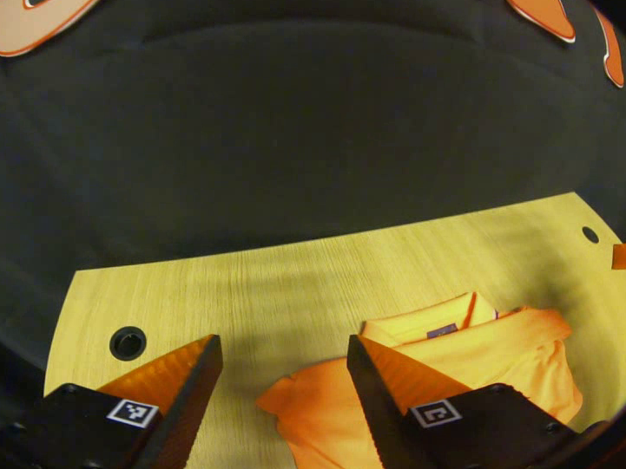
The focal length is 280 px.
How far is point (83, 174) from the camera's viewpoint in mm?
224

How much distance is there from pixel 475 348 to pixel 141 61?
1.514 feet

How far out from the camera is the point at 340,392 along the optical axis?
22.8cm

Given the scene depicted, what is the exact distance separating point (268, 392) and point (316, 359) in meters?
0.06

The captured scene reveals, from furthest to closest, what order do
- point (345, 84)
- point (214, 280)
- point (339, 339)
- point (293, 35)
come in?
point (214, 280), point (339, 339), point (345, 84), point (293, 35)

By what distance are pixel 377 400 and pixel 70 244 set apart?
42.5 centimetres

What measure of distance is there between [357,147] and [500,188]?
0.31m

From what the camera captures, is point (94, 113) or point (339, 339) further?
point (339, 339)

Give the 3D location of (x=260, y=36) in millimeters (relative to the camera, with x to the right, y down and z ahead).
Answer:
(-37, -184, 169)

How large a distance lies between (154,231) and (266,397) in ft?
0.86

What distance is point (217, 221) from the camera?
1.066ft

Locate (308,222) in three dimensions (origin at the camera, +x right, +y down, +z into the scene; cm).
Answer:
(-0.5, -1.8, 36.0)

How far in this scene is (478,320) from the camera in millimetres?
275

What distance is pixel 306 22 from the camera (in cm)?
16.6

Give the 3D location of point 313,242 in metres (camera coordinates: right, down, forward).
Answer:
(0.002, 0.013, 0.392)

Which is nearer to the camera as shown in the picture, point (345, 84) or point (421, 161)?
point (345, 84)

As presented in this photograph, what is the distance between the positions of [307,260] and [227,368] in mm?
186

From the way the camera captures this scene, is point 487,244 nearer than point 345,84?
No

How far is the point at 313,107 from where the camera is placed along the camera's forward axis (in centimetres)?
23.5

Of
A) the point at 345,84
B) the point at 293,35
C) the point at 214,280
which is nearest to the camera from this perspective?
the point at 293,35

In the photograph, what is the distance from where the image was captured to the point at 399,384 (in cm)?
9.2

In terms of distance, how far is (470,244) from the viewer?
37.9cm

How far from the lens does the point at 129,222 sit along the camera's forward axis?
0.29 meters
